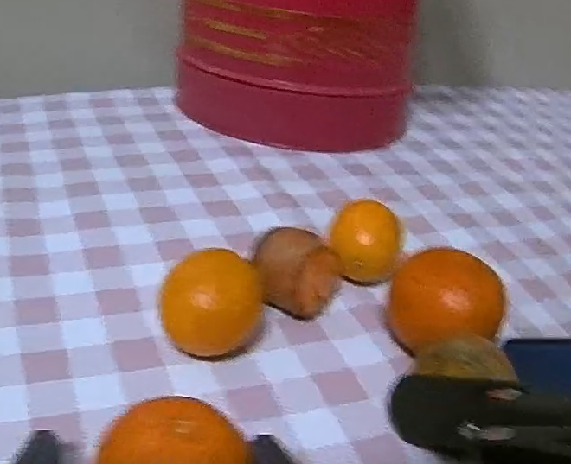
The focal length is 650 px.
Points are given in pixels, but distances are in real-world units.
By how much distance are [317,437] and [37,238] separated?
145mm

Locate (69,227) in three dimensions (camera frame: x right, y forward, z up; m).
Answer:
(-0.091, 0.265, 0.003)

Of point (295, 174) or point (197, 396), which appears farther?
point (295, 174)

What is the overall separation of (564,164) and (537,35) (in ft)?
0.75

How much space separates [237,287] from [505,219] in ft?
0.61

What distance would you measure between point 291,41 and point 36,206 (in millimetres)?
163

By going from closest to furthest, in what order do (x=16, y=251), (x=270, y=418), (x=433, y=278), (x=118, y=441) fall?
(x=118, y=441), (x=270, y=418), (x=433, y=278), (x=16, y=251)

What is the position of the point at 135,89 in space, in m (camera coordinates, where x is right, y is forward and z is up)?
(-0.100, 0.429, 0.099)

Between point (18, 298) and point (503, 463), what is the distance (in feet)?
0.57

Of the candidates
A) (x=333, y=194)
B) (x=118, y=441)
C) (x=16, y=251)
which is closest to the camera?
(x=118, y=441)

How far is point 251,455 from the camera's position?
0.14 meters

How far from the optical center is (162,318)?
0.655ft

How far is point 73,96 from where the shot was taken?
1.337ft

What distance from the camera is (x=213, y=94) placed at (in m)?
0.37

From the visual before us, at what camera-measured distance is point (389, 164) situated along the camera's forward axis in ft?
1.21

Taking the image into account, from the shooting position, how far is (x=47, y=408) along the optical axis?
17.5cm

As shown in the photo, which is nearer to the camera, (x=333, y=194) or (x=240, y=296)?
(x=240, y=296)

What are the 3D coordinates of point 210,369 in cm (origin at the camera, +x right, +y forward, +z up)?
(-2.3, 20.2, -4.4)

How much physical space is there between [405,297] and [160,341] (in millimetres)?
83

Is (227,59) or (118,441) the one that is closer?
(118,441)

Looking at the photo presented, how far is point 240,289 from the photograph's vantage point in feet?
0.66

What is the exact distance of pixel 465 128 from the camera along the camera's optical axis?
0.45 metres

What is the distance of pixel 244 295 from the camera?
201mm
